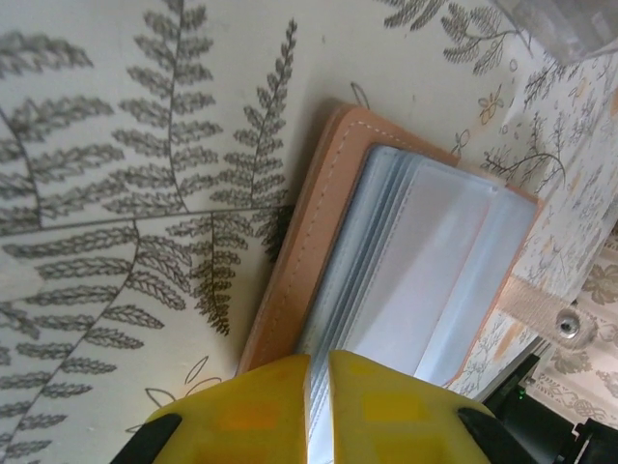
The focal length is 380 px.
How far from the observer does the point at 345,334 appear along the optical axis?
0.309 ft

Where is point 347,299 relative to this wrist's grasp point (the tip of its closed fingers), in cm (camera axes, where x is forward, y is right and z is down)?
(-0.4, 0.6, -1.9)

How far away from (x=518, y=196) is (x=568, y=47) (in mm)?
55

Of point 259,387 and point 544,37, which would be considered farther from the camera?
point 544,37

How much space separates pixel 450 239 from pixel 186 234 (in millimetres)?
77

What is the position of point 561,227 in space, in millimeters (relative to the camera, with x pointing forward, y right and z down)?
(283, 189, -4)

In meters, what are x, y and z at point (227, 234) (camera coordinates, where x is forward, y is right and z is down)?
(0.071, -0.016, 0.000)

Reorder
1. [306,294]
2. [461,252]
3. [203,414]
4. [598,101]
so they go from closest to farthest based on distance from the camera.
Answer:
1. [203,414]
2. [306,294]
3. [461,252]
4. [598,101]

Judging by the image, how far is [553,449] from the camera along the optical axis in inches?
14.01

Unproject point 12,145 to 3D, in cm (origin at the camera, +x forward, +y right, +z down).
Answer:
(4.4, -3.6, -1.0)

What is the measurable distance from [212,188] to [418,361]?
0.339 feet

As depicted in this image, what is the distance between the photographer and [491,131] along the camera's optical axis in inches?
5.21

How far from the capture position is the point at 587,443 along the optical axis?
354mm

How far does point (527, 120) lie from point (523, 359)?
1.261 feet

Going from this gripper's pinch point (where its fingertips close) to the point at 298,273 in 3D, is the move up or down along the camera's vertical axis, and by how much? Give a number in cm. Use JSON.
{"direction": "up", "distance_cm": 2.6}

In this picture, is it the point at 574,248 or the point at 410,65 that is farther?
the point at 574,248

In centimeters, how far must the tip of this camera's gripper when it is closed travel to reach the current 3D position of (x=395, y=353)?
3.4

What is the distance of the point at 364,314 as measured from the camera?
0.314ft

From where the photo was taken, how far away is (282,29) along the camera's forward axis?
0.203ft

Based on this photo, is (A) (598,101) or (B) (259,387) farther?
(A) (598,101)

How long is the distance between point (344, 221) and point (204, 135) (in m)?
0.036

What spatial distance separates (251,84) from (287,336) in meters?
0.054

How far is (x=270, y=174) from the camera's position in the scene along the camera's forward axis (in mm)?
72

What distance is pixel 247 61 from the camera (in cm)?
6.0

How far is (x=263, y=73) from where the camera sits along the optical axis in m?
0.063

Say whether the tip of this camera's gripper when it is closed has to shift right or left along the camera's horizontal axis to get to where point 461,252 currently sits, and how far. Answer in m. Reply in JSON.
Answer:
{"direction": "right", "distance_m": 0.046}

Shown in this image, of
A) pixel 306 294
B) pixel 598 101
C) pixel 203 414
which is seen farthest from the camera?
pixel 598 101
